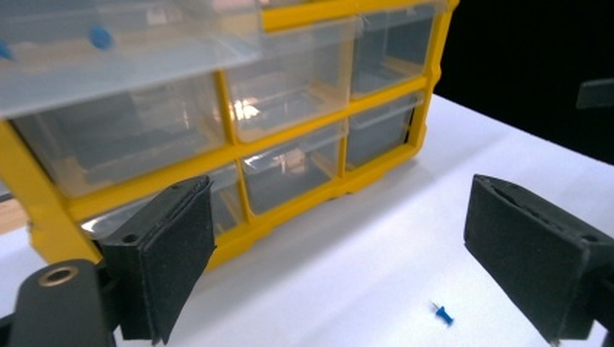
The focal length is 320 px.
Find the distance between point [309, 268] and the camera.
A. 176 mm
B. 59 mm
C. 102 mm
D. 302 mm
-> D.
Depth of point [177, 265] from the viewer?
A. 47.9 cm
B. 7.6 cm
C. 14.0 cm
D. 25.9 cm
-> B.
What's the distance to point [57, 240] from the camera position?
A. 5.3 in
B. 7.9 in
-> B.
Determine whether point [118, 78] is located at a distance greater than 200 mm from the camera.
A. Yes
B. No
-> B.
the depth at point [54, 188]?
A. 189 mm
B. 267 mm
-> A.
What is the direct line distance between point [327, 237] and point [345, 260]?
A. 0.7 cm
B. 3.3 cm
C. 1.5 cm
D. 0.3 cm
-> B.
